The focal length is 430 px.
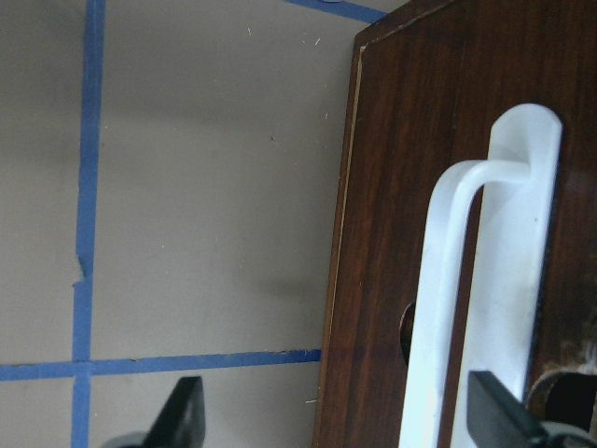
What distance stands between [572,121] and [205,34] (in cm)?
20.9

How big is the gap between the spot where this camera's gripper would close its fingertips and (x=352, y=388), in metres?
0.124

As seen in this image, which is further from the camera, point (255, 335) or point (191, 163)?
point (255, 335)

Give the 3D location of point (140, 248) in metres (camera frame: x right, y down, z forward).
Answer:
(-0.101, 0.017, 0.268)

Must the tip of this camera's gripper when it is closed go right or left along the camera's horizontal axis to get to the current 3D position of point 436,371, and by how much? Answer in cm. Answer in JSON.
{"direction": "right", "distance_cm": 3.5}

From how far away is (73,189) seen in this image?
0.250 metres

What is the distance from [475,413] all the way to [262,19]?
247 millimetres

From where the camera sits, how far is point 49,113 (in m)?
0.240

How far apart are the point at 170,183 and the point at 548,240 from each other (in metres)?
0.209

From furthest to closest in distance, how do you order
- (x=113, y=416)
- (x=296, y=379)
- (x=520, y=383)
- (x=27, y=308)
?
(x=296, y=379)
(x=113, y=416)
(x=27, y=308)
(x=520, y=383)

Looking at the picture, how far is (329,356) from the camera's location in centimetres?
30.5

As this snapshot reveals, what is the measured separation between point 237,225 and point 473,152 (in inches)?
6.24

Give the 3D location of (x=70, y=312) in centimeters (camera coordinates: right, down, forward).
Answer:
(-14.0, 5.5, 25.8)

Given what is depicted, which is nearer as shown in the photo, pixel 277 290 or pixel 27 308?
pixel 27 308

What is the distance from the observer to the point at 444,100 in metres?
0.204

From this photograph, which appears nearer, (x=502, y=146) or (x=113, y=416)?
(x=502, y=146)

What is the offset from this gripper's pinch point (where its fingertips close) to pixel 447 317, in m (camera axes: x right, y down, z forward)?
(0.038, -0.027, -0.012)

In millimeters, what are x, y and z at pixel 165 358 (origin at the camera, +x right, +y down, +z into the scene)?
(-91, 90, 282)

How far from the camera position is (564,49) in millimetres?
146

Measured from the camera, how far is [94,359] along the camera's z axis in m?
0.267

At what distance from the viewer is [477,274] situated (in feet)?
0.555

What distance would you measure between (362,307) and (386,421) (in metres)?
0.065

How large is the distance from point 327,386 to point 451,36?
0.235 metres

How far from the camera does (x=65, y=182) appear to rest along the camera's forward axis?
0.814 ft

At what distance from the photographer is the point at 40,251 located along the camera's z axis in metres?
0.248

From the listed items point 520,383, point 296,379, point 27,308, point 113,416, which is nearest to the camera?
point 520,383

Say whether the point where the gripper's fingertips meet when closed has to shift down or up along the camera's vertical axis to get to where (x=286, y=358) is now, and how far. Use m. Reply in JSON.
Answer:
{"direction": "down", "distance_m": 0.040}
